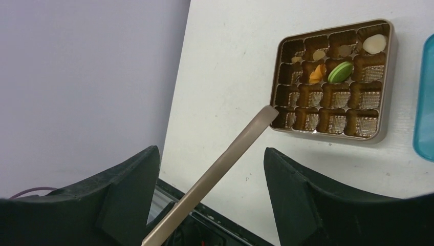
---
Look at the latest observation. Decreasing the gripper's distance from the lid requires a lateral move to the right.
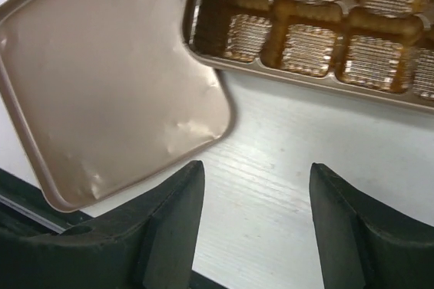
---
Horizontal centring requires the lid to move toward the right.
